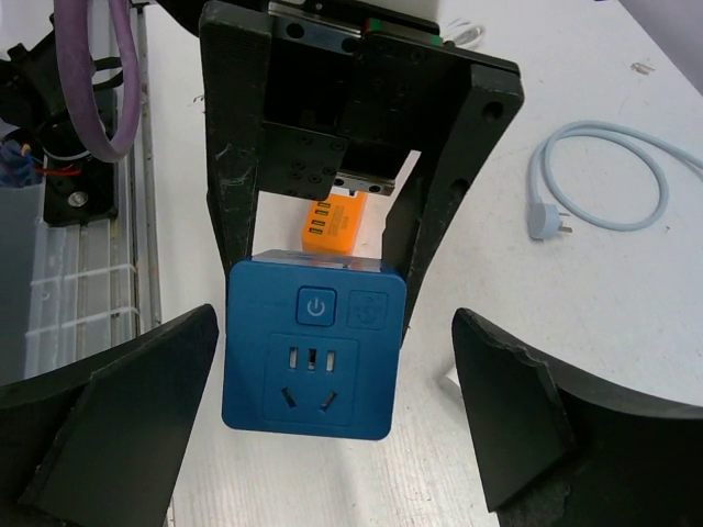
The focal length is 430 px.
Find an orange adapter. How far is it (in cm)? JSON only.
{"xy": [335, 222], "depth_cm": 41.3}
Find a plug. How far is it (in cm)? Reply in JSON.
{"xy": [546, 222], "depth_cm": 42.3}
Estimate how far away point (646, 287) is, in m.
0.429
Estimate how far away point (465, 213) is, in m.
0.462
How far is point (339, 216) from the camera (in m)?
0.416
